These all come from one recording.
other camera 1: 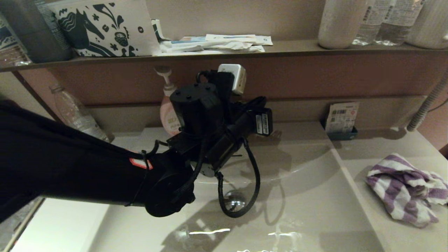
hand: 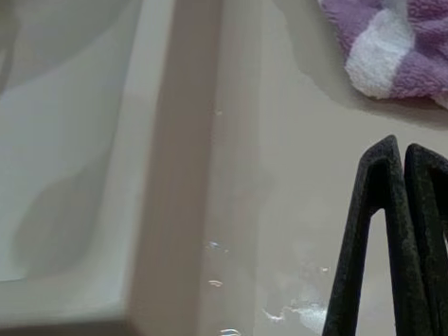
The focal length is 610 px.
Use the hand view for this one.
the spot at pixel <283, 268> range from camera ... 244 mm
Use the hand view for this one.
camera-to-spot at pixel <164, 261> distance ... 219 mm
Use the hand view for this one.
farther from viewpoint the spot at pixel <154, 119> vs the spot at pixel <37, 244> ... The spot at pixel <37, 244>
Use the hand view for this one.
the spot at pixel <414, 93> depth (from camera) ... 261 mm
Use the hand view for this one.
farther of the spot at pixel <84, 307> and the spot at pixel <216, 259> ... The spot at pixel <216, 259>
